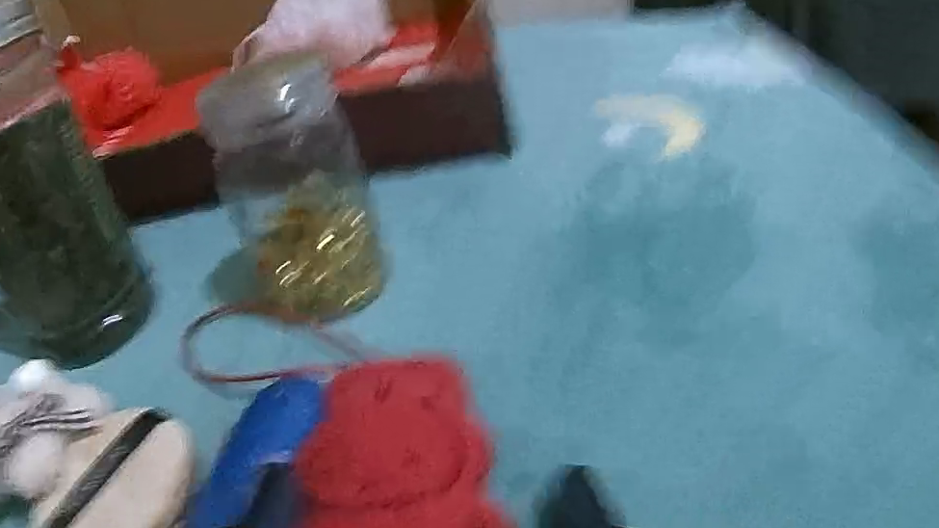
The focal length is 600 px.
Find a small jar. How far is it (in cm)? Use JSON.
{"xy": [273, 123], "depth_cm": 14.8}
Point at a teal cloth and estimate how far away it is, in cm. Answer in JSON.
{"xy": [809, 362], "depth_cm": 13.7}
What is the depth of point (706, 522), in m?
0.113
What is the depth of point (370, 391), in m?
0.128
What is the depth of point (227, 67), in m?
0.457
